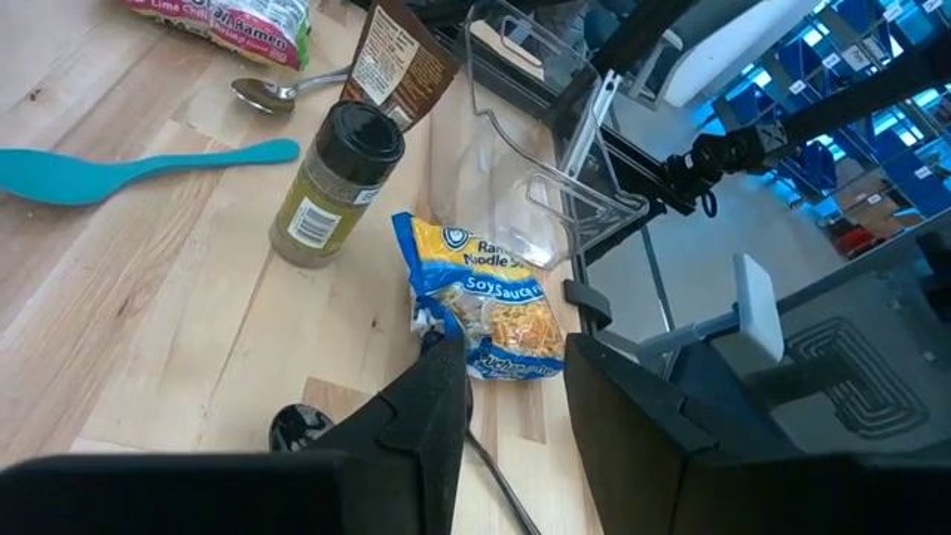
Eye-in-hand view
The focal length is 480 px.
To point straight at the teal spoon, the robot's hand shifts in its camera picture up.
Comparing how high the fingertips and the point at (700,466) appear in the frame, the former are higher.
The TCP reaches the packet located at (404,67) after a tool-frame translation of 6.6 cm to the left, 7.7 cm up and 28.7 cm forward.
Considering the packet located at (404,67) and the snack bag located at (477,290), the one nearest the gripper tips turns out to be the snack bag.
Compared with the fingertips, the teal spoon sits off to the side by 22.9 cm to the left.
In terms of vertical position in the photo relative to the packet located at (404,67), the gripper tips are further down.
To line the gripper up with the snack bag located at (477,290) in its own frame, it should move 1.2 cm to the left and 7.0 cm down.
